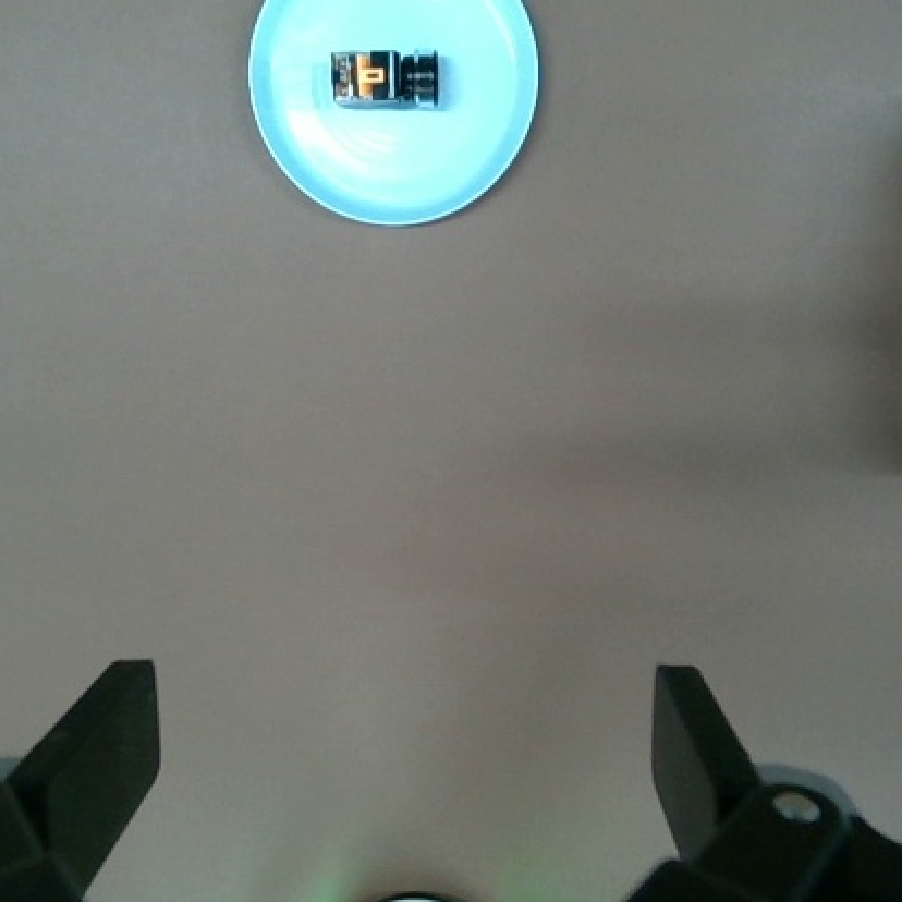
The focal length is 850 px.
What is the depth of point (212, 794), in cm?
67.6
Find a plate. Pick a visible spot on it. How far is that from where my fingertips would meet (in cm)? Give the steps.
Where the fingertips would meet: at (404, 712), depth ≈ 16.4 cm
Plate: at (288, 133), depth ≈ 55.8 cm
Ahead = object depth - fingertip depth = 55.8 - 16.4 = 39.4 cm
Right of the fingertips ≈ -10.2 cm
Down from the fingertips ≈ -23.4 cm
Straight-line distance = √(ahead² + right² + down²) = √(39.4² + (-10.2)² + (-23.4)²) = 46.9 cm
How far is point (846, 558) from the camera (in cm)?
62.0
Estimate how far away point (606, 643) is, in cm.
63.9
